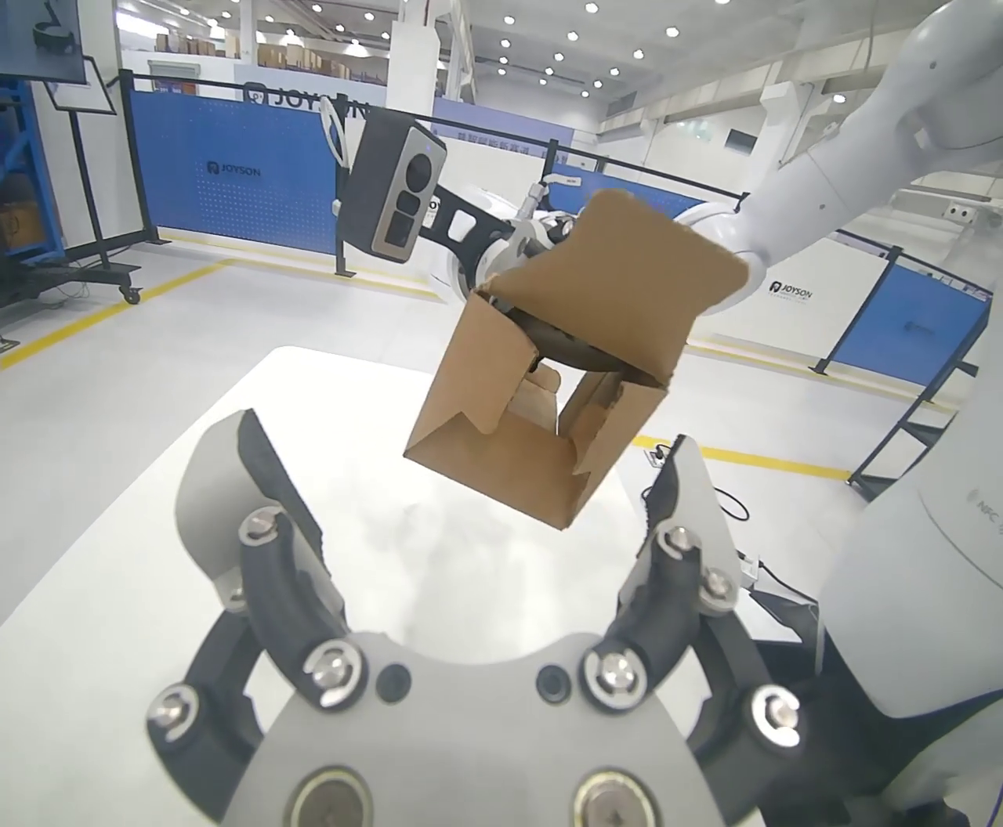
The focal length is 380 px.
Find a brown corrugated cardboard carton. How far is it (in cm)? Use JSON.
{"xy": [628, 283], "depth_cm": 9.5}
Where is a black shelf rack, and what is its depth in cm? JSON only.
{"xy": [868, 486], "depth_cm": 179.1}
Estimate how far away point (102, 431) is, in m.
1.20
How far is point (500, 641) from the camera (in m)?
0.33
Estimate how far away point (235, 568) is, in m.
0.08
